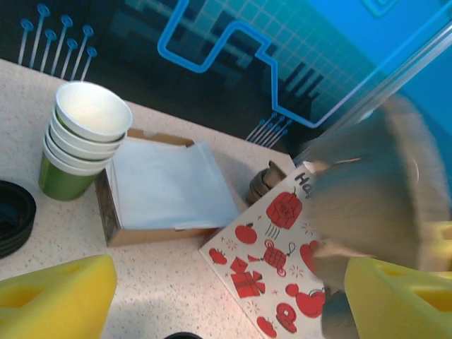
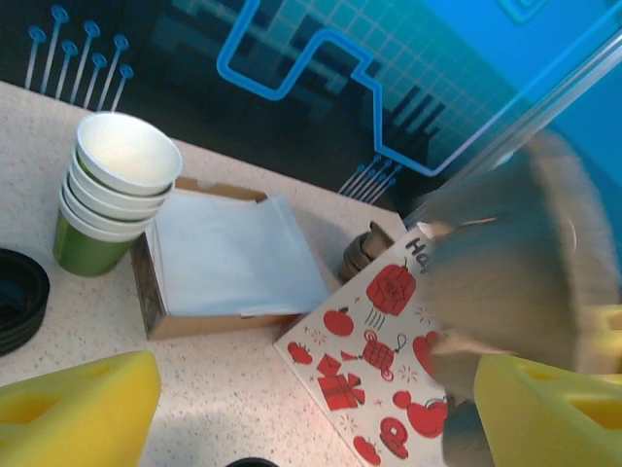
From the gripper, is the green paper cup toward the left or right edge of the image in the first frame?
left
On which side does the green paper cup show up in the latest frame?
left
